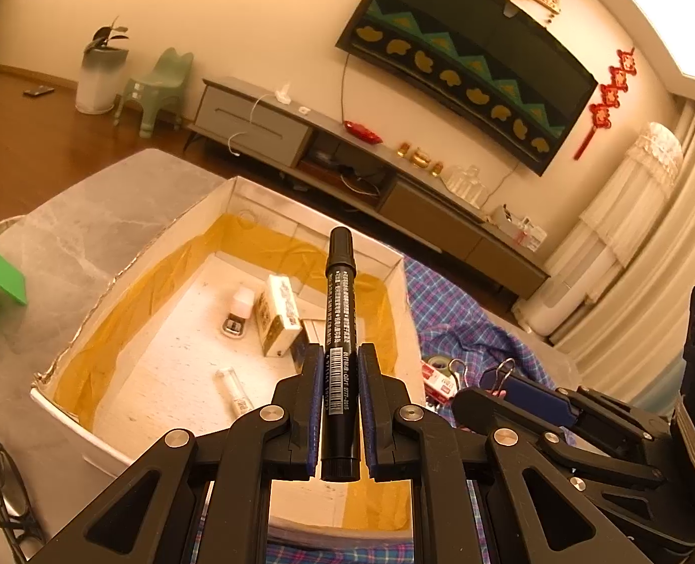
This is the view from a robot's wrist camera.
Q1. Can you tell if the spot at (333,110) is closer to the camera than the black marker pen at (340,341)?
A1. No

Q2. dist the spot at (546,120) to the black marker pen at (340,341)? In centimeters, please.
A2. 197.0cm

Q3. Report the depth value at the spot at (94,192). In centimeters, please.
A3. 34.4cm

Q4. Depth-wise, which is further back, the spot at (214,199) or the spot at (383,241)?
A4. The spot at (383,241)

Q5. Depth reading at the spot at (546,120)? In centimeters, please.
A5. 137.0cm

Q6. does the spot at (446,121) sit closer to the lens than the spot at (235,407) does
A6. No

